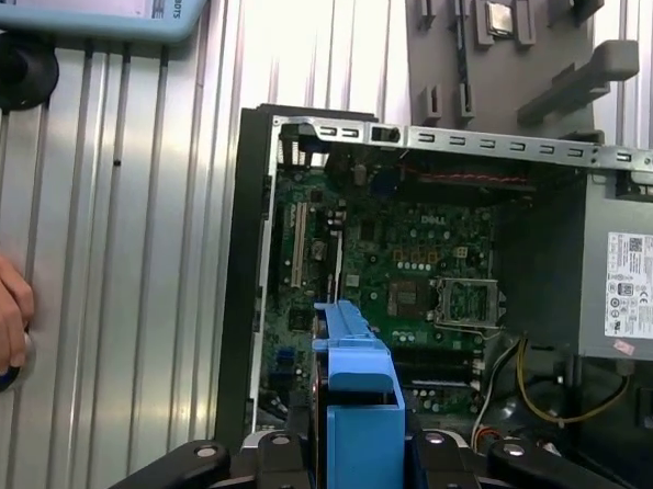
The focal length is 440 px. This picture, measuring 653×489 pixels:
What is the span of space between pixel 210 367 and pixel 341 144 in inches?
11.15

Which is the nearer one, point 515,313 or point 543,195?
point 543,195

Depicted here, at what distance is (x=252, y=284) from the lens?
28.9 cm

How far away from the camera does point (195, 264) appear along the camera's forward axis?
459mm

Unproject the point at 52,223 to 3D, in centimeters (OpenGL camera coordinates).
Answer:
(-28.9, 2.3, -45.1)

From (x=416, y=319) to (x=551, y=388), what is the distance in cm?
17.1

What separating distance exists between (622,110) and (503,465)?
1.759ft

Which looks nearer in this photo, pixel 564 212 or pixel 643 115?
pixel 564 212

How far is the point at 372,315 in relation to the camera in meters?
0.451

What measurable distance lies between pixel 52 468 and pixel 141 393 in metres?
0.116

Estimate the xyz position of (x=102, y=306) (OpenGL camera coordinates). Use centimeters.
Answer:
(-23.5, -6.5, -45.1)

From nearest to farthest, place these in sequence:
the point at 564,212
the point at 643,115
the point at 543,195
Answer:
the point at 564,212 → the point at 543,195 → the point at 643,115

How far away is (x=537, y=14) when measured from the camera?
488 mm

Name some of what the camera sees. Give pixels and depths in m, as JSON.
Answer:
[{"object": "motherboard", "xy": [412, 271], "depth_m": 0.457}]

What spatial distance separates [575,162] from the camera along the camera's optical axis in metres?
0.312

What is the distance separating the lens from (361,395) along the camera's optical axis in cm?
12.4

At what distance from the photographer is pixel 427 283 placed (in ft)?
1.498

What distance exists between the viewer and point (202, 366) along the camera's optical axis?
0.454m
